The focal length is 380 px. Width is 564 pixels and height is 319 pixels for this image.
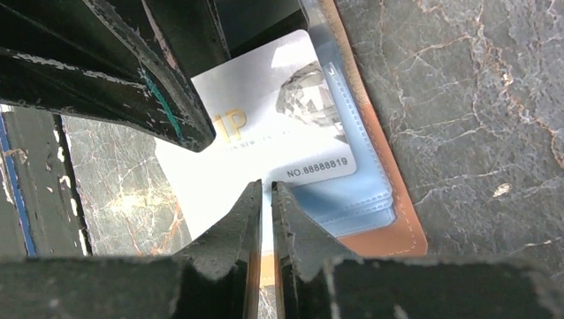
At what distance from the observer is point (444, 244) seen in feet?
0.452

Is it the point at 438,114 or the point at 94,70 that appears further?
the point at 438,114

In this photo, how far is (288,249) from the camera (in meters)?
0.083

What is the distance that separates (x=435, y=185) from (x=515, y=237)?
2.9 centimetres

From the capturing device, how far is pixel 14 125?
0.828ft

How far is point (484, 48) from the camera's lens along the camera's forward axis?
0.120m

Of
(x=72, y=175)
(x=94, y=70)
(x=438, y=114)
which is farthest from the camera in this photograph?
(x=72, y=175)

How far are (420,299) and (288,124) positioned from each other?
113 millimetres

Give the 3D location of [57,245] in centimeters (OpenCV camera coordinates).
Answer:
(-15.1, 5.8, 25.4)

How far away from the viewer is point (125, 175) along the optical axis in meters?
0.210

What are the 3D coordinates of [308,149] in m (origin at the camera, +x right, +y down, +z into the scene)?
(0.010, -0.004, 0.142)

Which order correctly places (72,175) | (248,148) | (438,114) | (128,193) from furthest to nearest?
1. (72,175)
2. (128,193)
3. (248,148)
4. (438,114)

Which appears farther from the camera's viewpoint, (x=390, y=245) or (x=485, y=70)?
(x=390, y=245)

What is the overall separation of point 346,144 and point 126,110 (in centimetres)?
7.7

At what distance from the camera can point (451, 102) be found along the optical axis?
0.128 metres

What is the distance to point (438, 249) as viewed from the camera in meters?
0.139

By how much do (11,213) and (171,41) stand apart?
0.219 metres

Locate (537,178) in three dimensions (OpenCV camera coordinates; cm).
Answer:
(8.0, 0.6, 12.1)

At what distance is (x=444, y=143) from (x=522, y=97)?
0.026 metres

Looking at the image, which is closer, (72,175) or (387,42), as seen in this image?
(387,42)

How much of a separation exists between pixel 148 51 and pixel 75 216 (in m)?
0.182

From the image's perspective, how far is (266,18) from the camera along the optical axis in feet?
0.475

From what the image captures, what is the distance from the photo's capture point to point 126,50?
0.103m
